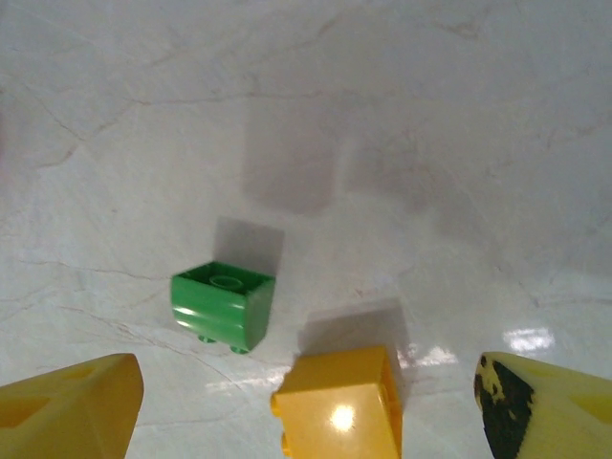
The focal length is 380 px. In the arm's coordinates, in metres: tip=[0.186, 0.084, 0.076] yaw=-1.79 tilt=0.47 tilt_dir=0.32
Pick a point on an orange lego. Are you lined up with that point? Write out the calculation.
Orange lego: pixel (337, 404)
Spot straight below the gripper: (347, 306)
Gap right in the picture ≈ 0.000 m
Gap up in the picture ≈ -0.028 m
Picture right, in the arm's axes = (cos(yaw), sin(yaw)) = (cos(-1.79), sin(-1.79)) = (-0.217, -0.976)
Picture up, in the arm's axes = (-sin(yaw), cos(yaw)) = (0.976, -0.217)
Move = gap right × picture right + gap up × picture up = 0.000 × (-0.217, -0.976) + (-0.028) × (0.976, -0.217) = (-0.027, 0.006) m
Target = tip + move = (0.186, 0.084) + (-0.027, 0.006) = (0.159, 0.090) m
Length of the move = √((-0.027)² + 0.006²) = 0.028 m
Lined up (within 0.02 m)? 0.028 ≥ 0.02, so no
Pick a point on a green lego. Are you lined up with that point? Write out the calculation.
Green lego: pixel (222, 301)
Spot straight below the gripper: (347, 306)
Gap right in the picture ≈ -0.041 m
Gap up in the picture ≈ 0.007 m
Picture right, in the arm's axes = (cos(yaw), sin(yaw)) = (cos(-1.79), sin(-1.79)) = (-0.217, -0.976)
Picture up, in the arm's axes = (-sin(yaw), cos(yaw)) = (0.976, -0.217)
Move = gap right × picture right + gap up × picture up = -0.041 × (-0.217, -0.976) + 0.007 × (0.976, -0.217) = (0.016, 0.038) m
Target = tip + move = (0.186, 0.084) + (0.016, 0.038) = (0.202, 0.122) m
Length of the move = √(0.016² + 0.038²) = 0.041 m
Lined up (within 0.02 m)? 0.041 ≥ 0.02, so no
